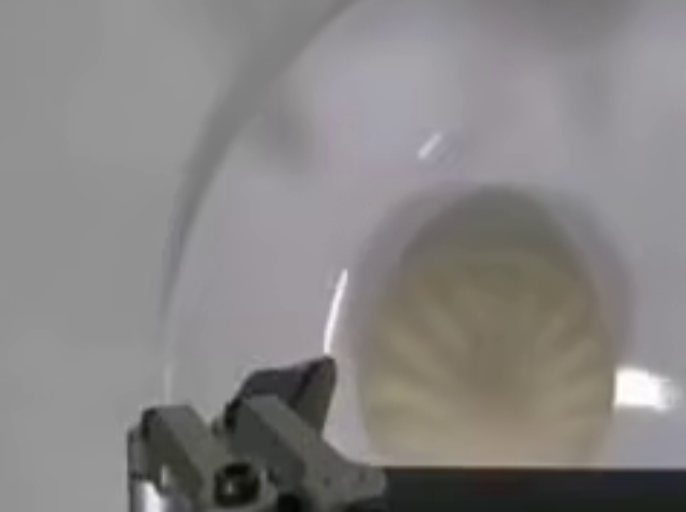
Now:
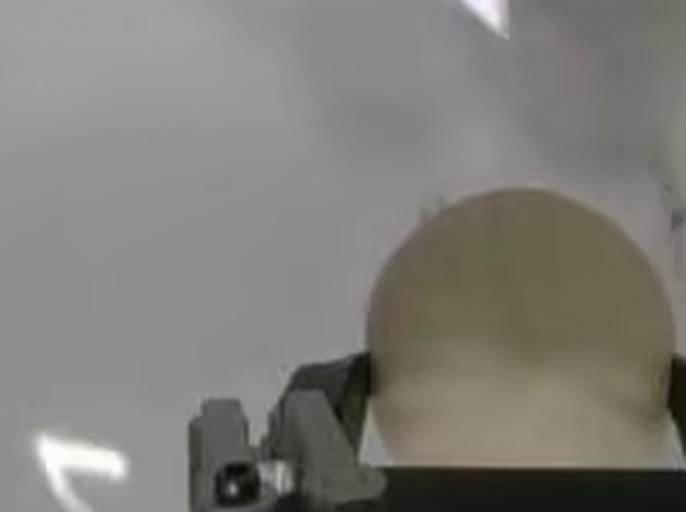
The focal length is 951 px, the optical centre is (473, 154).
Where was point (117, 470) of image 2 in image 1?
out of view
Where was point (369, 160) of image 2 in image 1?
out of view
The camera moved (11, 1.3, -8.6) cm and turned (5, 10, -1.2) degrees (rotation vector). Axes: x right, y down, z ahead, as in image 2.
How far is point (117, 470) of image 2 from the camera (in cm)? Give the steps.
Same point in image 1: out of view, so can't triangulate
Depth ≈ 36.5 cm
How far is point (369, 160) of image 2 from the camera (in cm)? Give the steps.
Same point in image 1: out of view, so can't triangulate
Depth ≈ 39.0 cm
